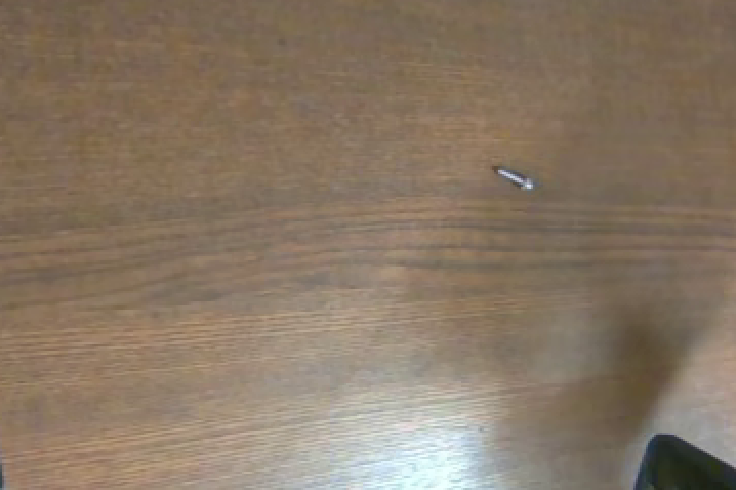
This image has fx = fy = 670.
Tell me whether the tiny screw seen at (509, 175) is left or right of the end effector. right
Forward distance along the gripper's pointing direction, fingertips to the tiny screw seen at (509, 175)? No need to be exact. 28 centimetres
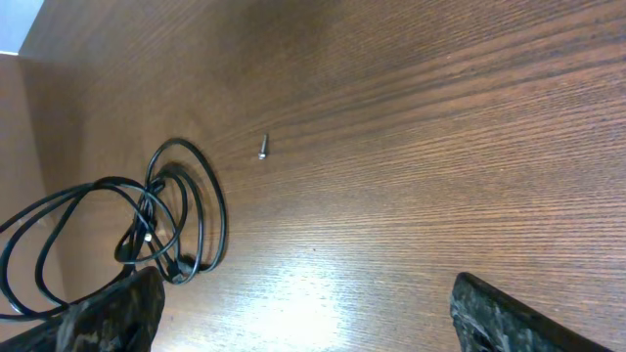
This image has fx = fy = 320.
Tell me whether the tiny screw seen at (264, 146) is left or right of the end effector. left
Forward distance along the gripper's pointing direction, fingertips to the tiny screw seen at (264, 146)? No need to be exact. 21 centimetres
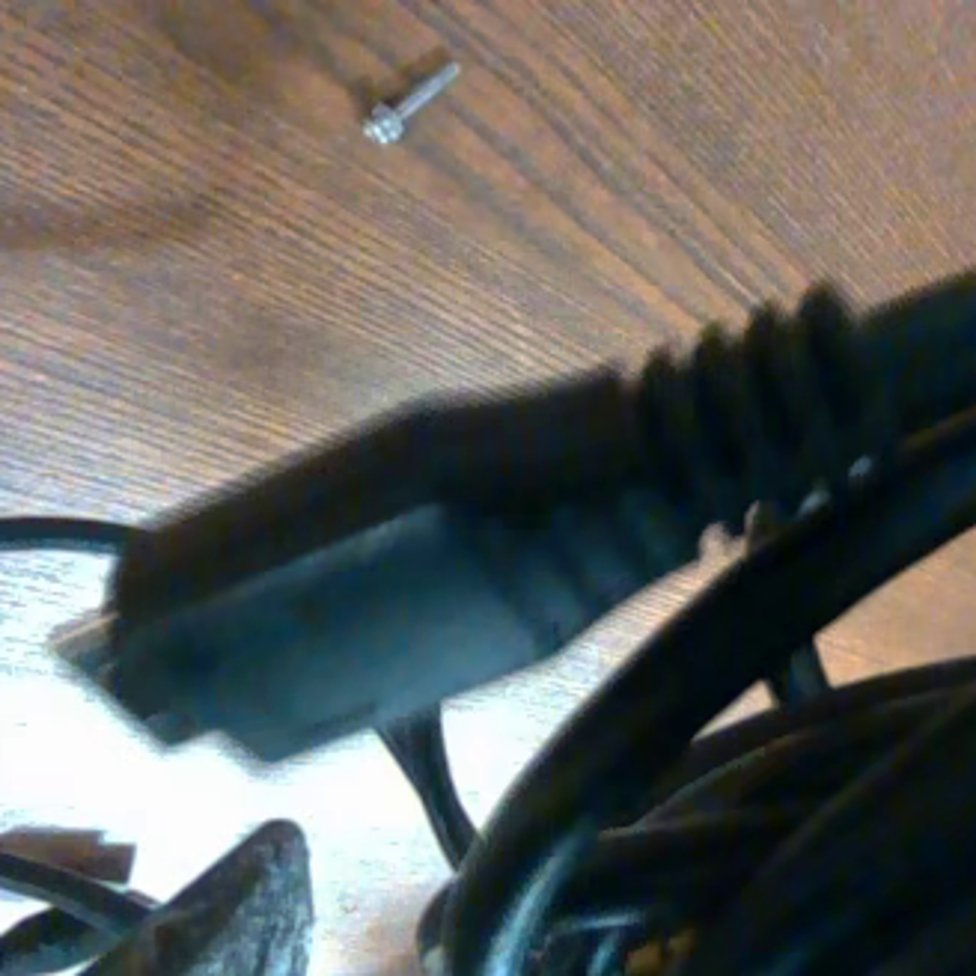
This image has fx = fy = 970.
Tell me whether the tiny screw seen at (394, 114) is left or right of the end effector. left
Forward distance along the gripper's pointing direction, fingertips to the tiny screw seen at (394, 114)? No need to be exact. 14 centimetres
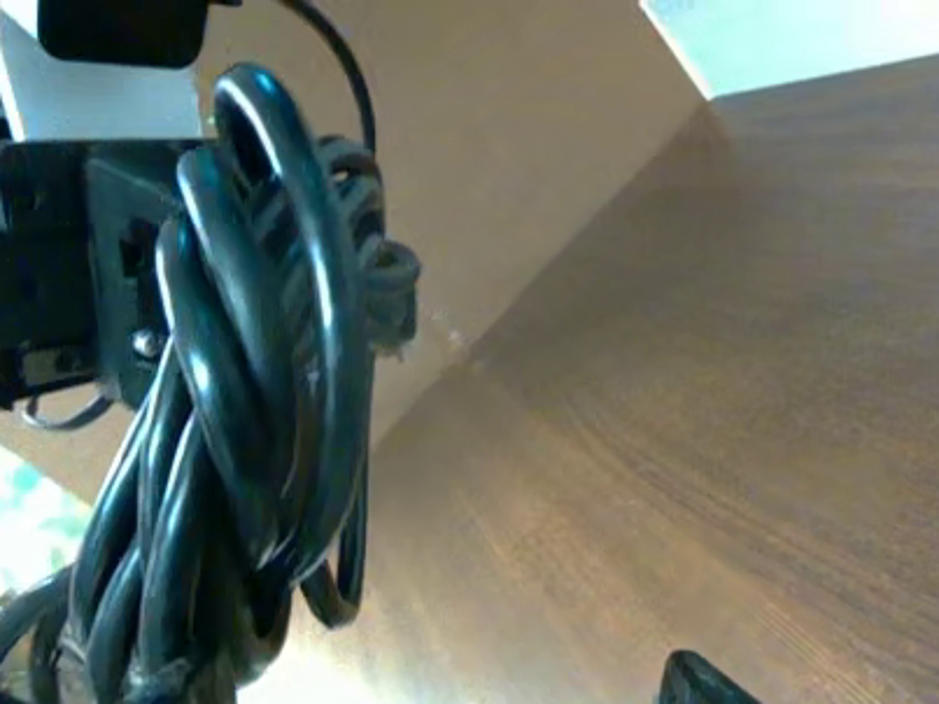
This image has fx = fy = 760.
Tell me whether the tiny screw seen at (143, 341) is left or right of the end effector. left
Forward distance along the gripper's pointing direction, fingertips to the tiny screw seen at (143, 341)? No need to be exact. 10 centimetres
